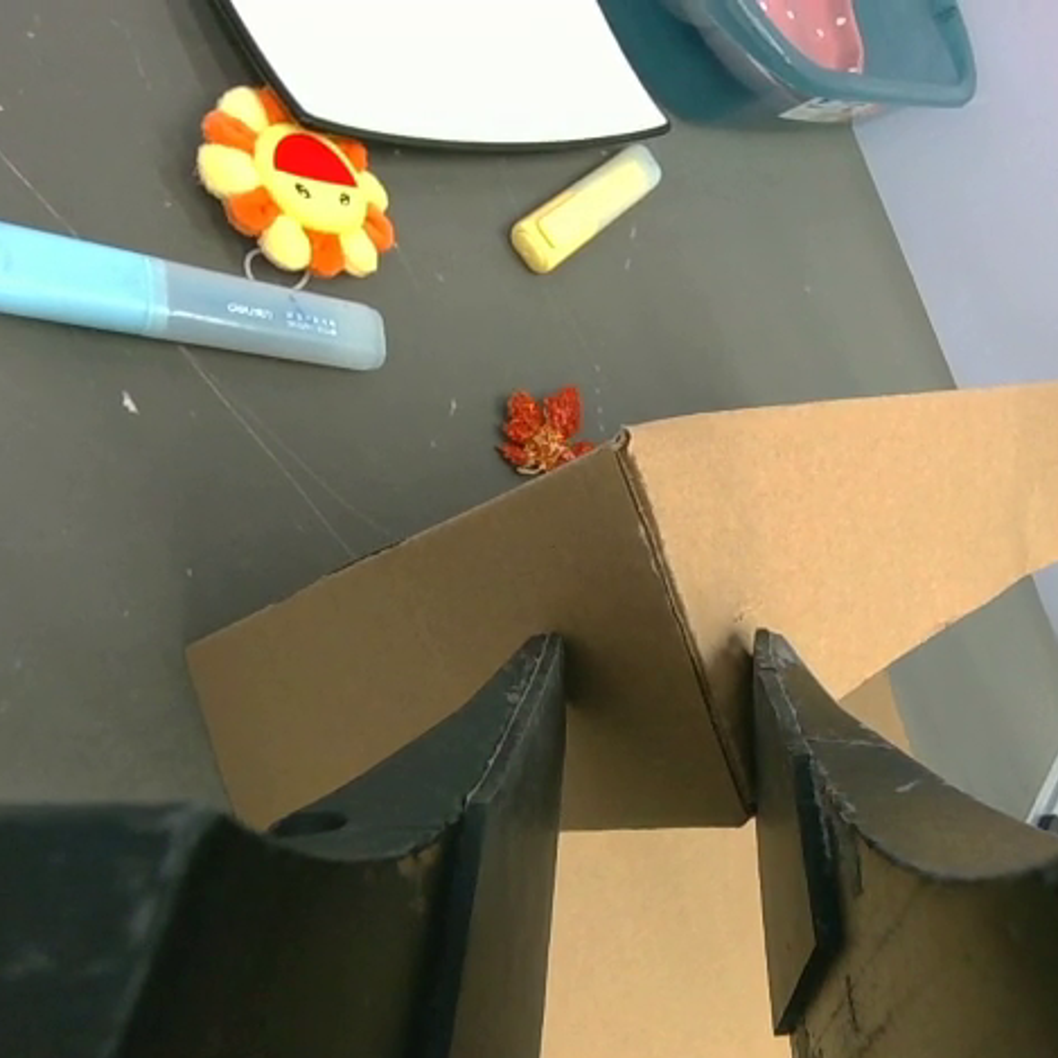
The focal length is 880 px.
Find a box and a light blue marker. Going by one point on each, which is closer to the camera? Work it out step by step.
Box: pixel (851, 524), depth ≈ 17.4 cm
Light blue marker: pixel (23, 271), depth ≈ 22.5 cm
Depths: 17.4 < 22.5
Closer: box
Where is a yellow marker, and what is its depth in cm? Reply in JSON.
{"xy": [576, 215], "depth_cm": 39.0}
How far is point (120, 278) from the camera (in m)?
0.24
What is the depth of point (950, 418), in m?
0.22
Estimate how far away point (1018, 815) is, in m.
0.59
